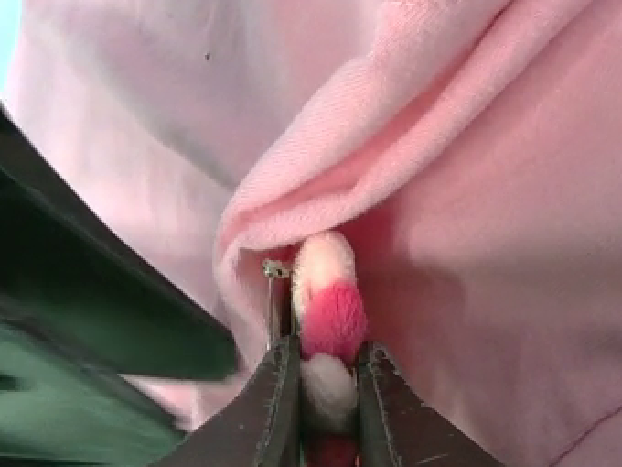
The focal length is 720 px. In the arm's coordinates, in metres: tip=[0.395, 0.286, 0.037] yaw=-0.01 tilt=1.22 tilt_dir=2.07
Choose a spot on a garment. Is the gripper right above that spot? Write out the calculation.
Garment: at (582, 74)
Going straight down, the gripper lands at: (392, 349)
Gap right in the picture ≈ 0.053 m
Gap up in the picture ≈ 0.047 m
Picture right, in the arm's axes = (cos(yaw), sin(yaw)) = (cos(-0.01), sin(-0.01)) = (1.000, -0.010)
Picture up, in the arm's axes = (-sin(yaw), cos(yaw)) = (0.010, 1.000)
Move = gap right × picture right + gap up × picture up = 0.053 × (1.000, -0.010) + 0.047 × (0.010, 1.000) = (0.053, 0.046) m
Goal = tip + move = (0.395, 0.286) + (0.053, 0.046) = (0.448, 0.332) m
Distance to move = √(0.053² + 0.046²) = 0.070 m
Lined up (within 0.02 m)? 0.070 ≥ 0.02, so no
